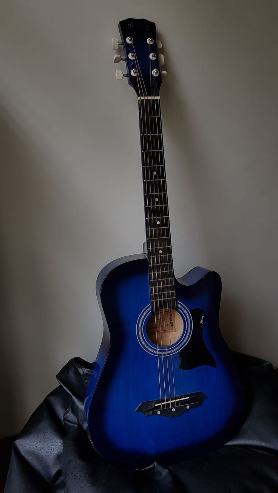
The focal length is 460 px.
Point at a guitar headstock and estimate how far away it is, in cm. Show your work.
Pixel: (139, 56)
Edges: (133, 19), (149, 97)
Span in the image = √((149 − 133)² + (97 − 19)²) = 80 px
Actual span ≈ 17.2 cm
Distance from the camera = focal length × actual span / span in the image = 460 × 17.2 / 80 = 98.9 cm
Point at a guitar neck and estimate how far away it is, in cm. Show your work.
Pixel: (156, 205)
Edges: (149, 97), (163, 309)
Span in the image = √((163 − 149)² + (309 − 97)²) = 212 px
Actual span ≈ 45.4 cm
Distance from the camera = focal length × actual span / span in the image = 460 × 45.4 / 212 = 98.5 cm
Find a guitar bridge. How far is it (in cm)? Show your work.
Pixel: (171, 404)
Edges: (136, 411), (207, 398)
Span in the image = √((207 − 136)² + (411 − 398)²) = 72 px
Actual span ≈ 15.4 cm
Distance from the camera = focal length × actual span / span in the image = 460 × 15.4 / 72 = 98.4 cm
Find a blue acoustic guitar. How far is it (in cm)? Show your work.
Pixel: (157, 319)
Edges: (140, 22), (168, 460)
Span in the image = √((168 − 140)² + (460 − 22)²) = 439 px
Actual span ≈ 93.7 cm
Distance from the camera = focal length × actual span / span in the image = 460 × 93.7 / 439 = 98.2 cm
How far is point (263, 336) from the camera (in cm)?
137.5
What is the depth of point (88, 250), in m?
1.14
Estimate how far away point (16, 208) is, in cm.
107.0
